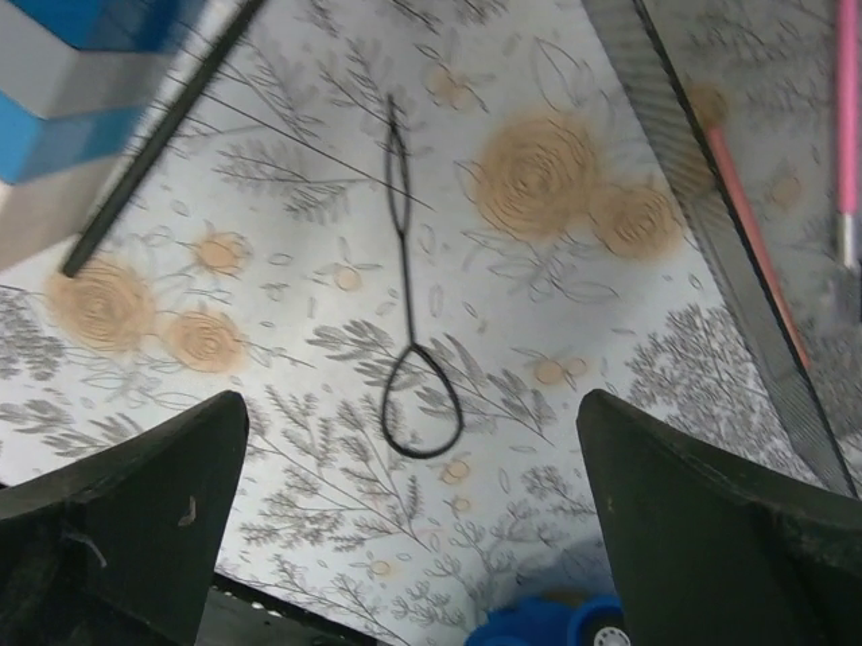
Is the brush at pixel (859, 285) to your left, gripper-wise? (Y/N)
N.

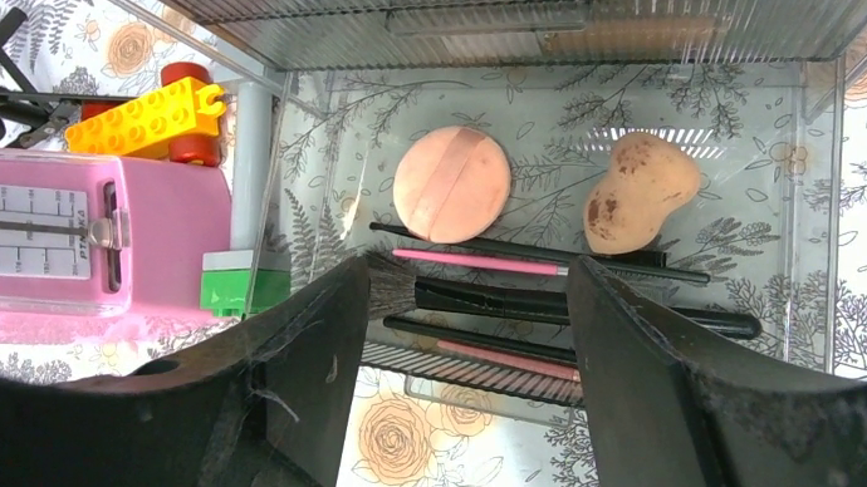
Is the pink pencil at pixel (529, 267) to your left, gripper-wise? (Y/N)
N.

